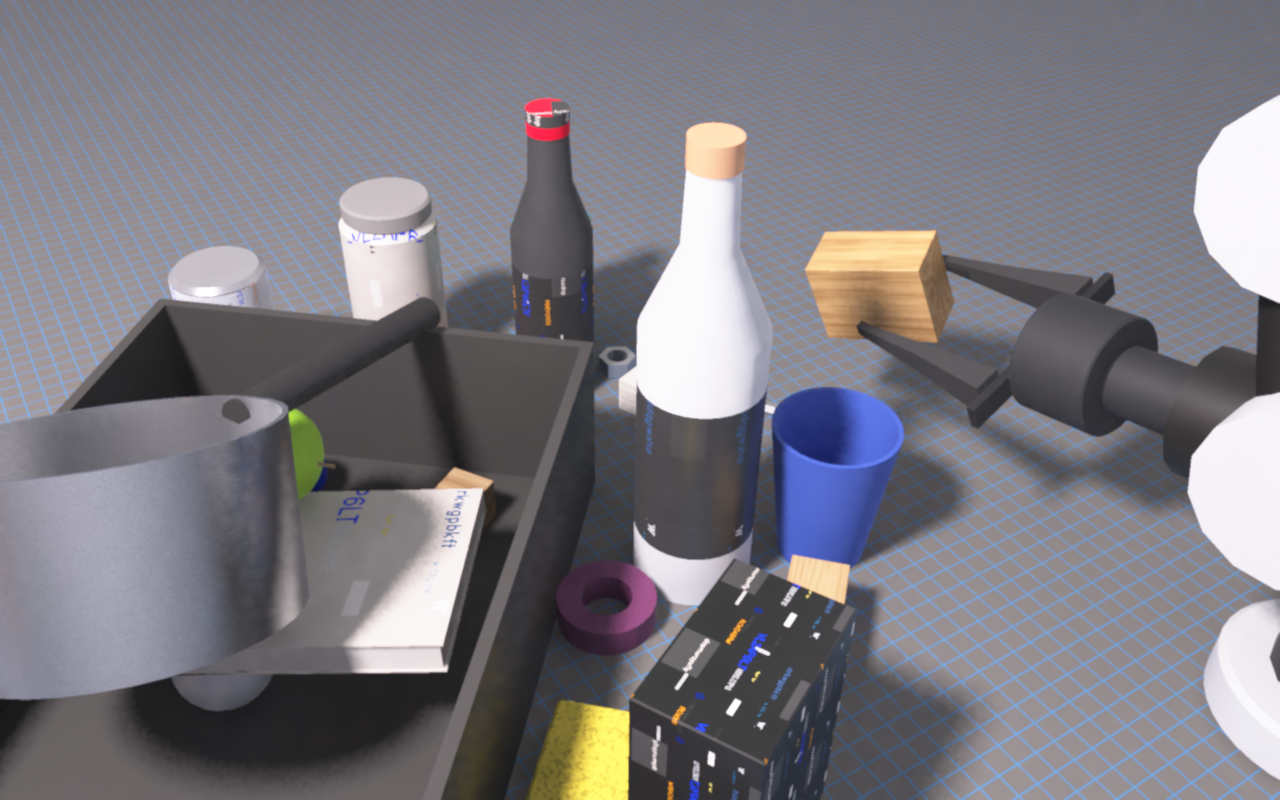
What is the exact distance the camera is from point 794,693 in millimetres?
486

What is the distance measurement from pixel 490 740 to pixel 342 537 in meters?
0.167

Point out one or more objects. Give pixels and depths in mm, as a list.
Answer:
- bottle (701, 385): 629 mm
- block (881, 283): 770 mm

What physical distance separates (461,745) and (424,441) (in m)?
0.340

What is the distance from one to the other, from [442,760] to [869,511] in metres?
0.332

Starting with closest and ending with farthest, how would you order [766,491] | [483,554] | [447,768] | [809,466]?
1. [447,768]
2. [809,466]
3. [483,554]
4. [766,491]

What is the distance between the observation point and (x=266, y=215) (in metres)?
1.132

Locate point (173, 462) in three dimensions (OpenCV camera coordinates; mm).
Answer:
(-196, 26, 487)

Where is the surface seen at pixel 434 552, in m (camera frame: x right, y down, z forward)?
(-0.116, 0.086, 0.654)

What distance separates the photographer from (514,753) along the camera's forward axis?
2.078 ft

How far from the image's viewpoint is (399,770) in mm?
629

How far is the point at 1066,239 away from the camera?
44.04 inches

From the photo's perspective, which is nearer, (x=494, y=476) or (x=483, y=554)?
(x=483, y=554)

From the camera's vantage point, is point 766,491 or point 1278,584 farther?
point 766,491

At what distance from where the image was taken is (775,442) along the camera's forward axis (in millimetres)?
713

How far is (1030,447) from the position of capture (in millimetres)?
864

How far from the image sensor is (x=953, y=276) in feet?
3.478

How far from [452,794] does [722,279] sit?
0.287 m
